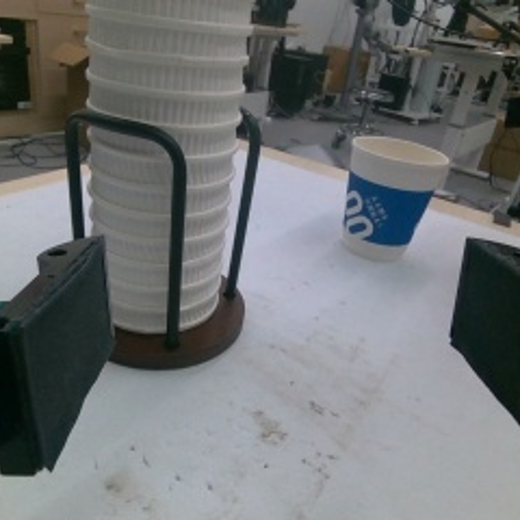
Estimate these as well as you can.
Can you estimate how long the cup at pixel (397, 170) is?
about 10.9cm
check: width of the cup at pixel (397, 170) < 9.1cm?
yes
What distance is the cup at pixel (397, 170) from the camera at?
about 36.0cm
